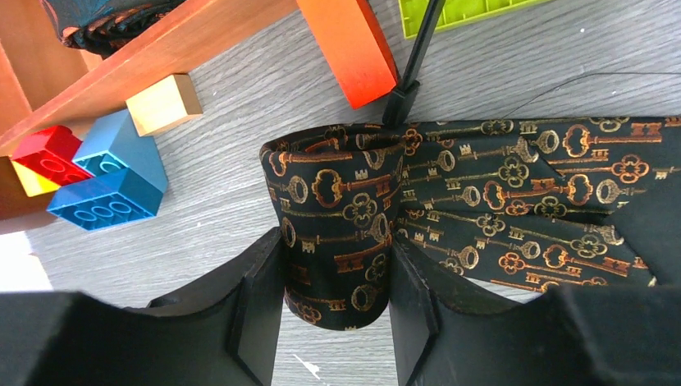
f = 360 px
The surface at (479, 296) and the surface at (165, 153): which one is nearer to the camera?
A) the surface at (165, 153)
B) the surface at (479, 296)
Answer: B) the surface at (479, 296)
Estimate depth: the surface at (465, 118).
A) 0.157 metres
B) 0.103 metres
C) 0.366 metres
D) 0.240 metres
Answer: A) 0.157 metres
quick q: the surface at (169, 42) farther from cam than the surface at (379, 337)?
A) No
B) Yes
Answer: A) No
